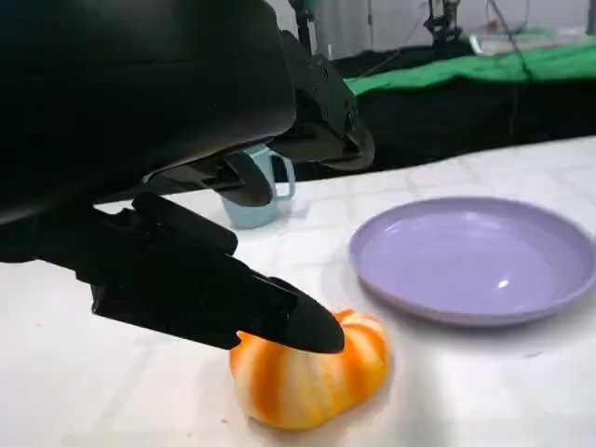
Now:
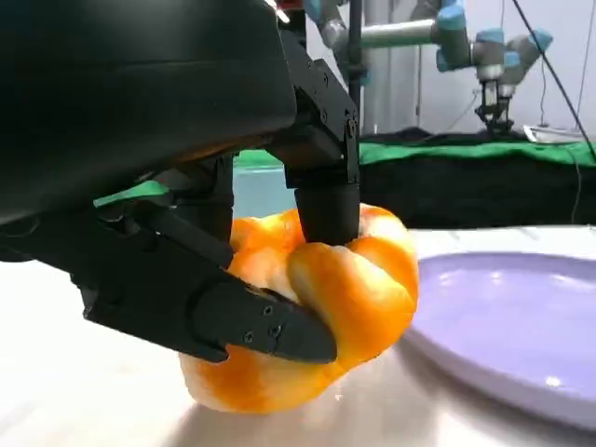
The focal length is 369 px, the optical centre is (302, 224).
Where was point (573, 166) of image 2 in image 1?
[508, 84]
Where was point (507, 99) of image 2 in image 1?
[454, 5]
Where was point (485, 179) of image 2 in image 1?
[434, 106]
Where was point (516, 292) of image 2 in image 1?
[445, 232]
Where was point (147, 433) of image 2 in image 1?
[218, 377]
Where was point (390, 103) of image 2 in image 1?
[341, 18]
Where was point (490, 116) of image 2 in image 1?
[438, 28]
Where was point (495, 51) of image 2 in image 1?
out of view
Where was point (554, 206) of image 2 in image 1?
[495, 122]
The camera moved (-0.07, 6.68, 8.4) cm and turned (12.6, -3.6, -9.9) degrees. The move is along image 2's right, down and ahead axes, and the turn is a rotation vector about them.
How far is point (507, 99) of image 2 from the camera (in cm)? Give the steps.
Same point in image 1: (454, 5)
Lens distortion: small
With the camera's turn undone = (454, 5) rotated by (-12.6, 3.6, 9.9) degrees = (493, 127)
Parallax in y = 127 - 99 = 28 px
Pixels from centre = 127 - 224 = -97 px
Depth = (focal length × move down - pixels from centre × move ahead) / parallax = (369 × 6.68 - (-97) × 8.4) / 28 = (2464.92 - (-814.8)) / 28 = 3279.72 / 28 = 117.1 cm
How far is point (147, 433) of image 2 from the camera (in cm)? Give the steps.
Same point in image 1: (218, 377)
Lens distortion: small
With the camera's turn undone = (218, 377) rotated by (-12.6, 3.6, 9.9) degrees = (198, 462)
Parallax in x = 198 - 147 = 51 px
Pixels from centre = 198 - 302 = -104 px
Depth = (focal length × move right - pixels from centre × move ahead) / parallax = (369 × (-0.07) - (-104) × 8.4) / 51 = (-25.83 - (-873.6)) / 51 = 847.77 / 51 = 16.6 cm
